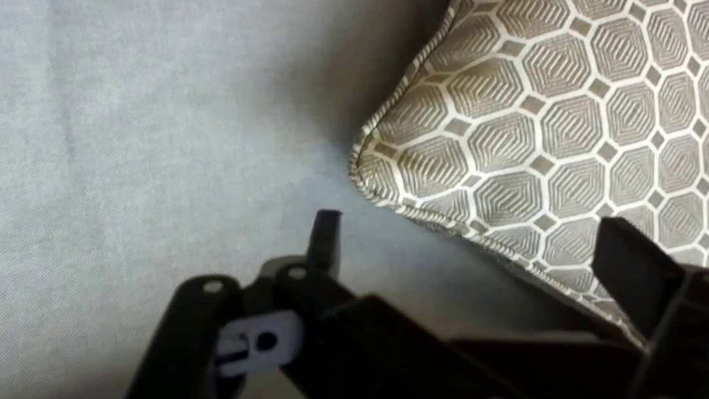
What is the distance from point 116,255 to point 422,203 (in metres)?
0.20

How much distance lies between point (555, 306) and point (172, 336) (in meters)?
0.49

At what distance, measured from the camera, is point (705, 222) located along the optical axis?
1.203 feet

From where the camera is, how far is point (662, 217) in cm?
35.1

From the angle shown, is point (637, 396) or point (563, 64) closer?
point (637, 396)

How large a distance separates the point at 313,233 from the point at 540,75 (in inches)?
8.88

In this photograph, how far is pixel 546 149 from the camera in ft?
1.00

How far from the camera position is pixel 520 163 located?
306 mm

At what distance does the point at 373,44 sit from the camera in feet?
1.30

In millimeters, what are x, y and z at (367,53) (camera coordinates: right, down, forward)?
(11, -121, 392)

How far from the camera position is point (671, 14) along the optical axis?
33.1cm

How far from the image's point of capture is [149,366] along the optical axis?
0.285ft

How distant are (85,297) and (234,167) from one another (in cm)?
12.1

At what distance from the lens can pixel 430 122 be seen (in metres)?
0.30

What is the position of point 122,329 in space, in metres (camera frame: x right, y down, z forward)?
(-0.145, 0.082, 0.307)

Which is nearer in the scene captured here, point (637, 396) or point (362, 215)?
point (637, 396)

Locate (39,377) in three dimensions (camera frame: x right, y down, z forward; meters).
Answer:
(-0.183, 0.103, 0.286)

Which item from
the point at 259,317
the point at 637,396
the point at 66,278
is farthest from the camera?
the point at 66,278

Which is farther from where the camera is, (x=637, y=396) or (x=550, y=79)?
(x=550, y=79)

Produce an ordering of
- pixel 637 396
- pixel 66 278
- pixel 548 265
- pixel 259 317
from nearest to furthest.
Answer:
1. pixel 637 396
2. pixel 259 317
3. pixel 66 278
4. pixel 548 265

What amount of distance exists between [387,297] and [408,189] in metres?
0.13

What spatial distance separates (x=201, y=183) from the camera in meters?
0.33

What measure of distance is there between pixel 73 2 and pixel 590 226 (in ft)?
1.21
